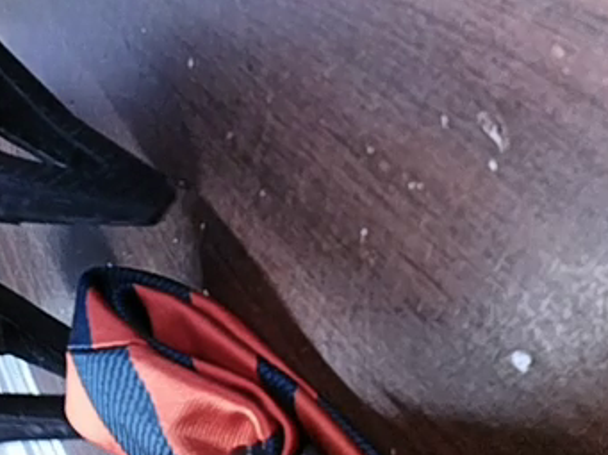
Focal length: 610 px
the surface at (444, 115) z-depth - 0.073 metres
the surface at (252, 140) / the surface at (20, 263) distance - 0.185 metres
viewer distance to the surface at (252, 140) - 0.103 metres
